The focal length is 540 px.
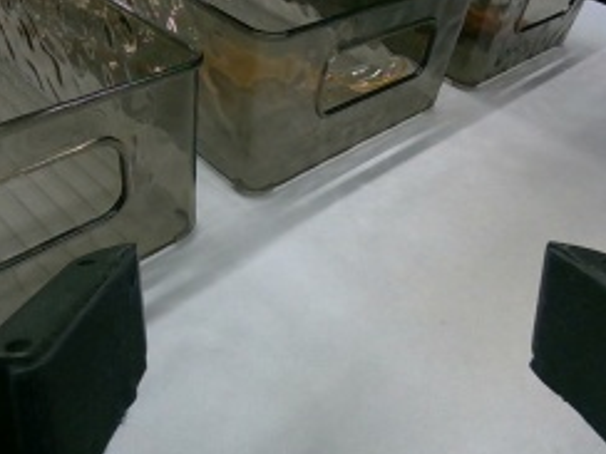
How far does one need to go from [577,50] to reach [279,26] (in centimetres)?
23.2

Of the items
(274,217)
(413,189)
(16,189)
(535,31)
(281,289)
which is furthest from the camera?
(535,31)

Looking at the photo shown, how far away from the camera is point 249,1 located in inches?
15.96

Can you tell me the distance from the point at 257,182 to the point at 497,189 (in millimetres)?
124

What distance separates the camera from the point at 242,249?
0.721ft

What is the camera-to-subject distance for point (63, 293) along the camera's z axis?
0.259 feet

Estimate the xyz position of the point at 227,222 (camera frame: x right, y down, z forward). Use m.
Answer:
(-0.032, -0.002, 0.230)

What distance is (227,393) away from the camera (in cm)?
17.1

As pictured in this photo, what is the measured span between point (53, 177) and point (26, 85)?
0.16m

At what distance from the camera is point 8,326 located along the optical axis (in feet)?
0.23

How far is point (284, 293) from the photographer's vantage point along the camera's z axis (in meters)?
0.20

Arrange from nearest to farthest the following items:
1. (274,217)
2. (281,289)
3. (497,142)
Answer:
1. (281,289)
2. (274,217)
3. (497,142)

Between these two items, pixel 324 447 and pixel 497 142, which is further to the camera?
pixel 497 142

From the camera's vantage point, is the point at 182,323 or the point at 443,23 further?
the point at 443,23

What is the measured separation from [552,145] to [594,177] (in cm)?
3.2

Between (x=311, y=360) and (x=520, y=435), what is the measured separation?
0.236 feet

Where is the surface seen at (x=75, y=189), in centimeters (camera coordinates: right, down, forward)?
(-6.9, -1.1, 16.3)

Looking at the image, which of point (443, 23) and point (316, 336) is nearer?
point (316, 336)

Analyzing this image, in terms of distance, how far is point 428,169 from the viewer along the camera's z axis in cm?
27.9

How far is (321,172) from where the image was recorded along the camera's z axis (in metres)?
0.26

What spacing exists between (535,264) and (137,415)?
0.17 m

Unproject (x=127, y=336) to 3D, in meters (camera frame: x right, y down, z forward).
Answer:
(-0.030, 0.018, 0.090)

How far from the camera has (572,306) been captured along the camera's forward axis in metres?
0.08
